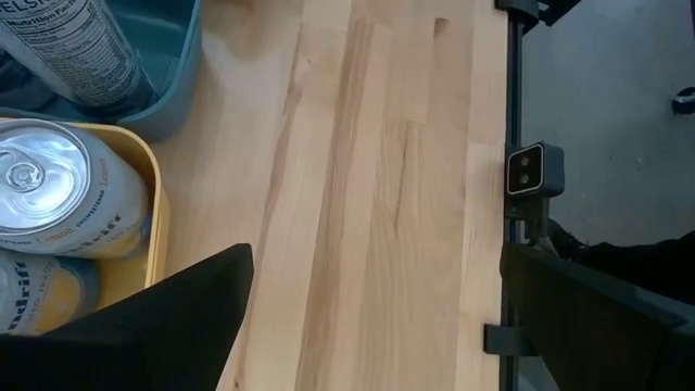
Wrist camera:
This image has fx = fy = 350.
- i need the depth for pixel (74, 117)
- approximately 271mm
- What's the distance from my viewpoint to pixel (668, 35)?
- approximately 1833mm
- What's the distance from my viewpoint to pixel (304, 165)?
- approximately 316mm
- What's the distance from my viewpoint to pixel (630, 151)?
- approximately 1608mm
- whats closer to the camera pixel (571, 255) or pixel (109, 86)
- pixel (109, 86)
- i need the depth for pixel (159, 103)
- approximately 225mm
- Distance, pixel (630, 151) to pixel (571, 255)?
- approximately 754mm
